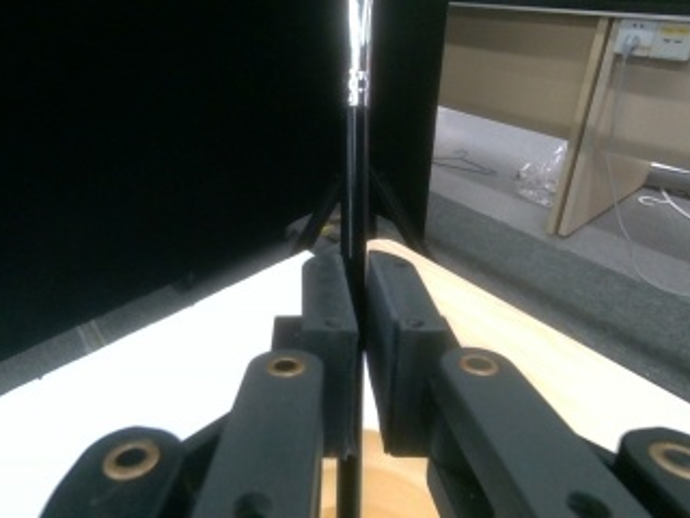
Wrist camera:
If you measured from the camera, how much farther would the spot at pixel (197, 262) be than the spot at pixel (113, 426)? A rough figure will do.
Answer:
Roughly 3 ft farther from the camera.
Note to self: check how much farther the spot at pixel (675, 324) is from the camera than the spot at pixel (192, 473). A rough figure will do.
Answer:
Estimated 4 ft.
i need the depth for the spot at pixel (440, 244)
A rough figure will do.
Answer:
It's 6 ft away.
